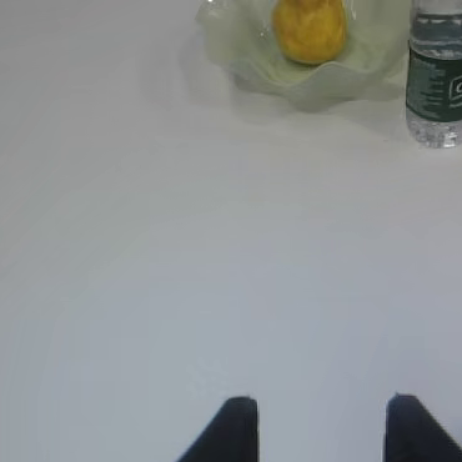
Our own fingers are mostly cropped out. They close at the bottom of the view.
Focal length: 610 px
<question>Relative to the gripper's current aim, how far over and up or down is the bottle located at <451, 30>?</question>
<answer>Right by 92 millimetres; up by 80 millimetres</answer>
<question>From where this photo was taken, how far away is the bottle located at <451, 30>?</question>
<answer>418 millimetres</answer>
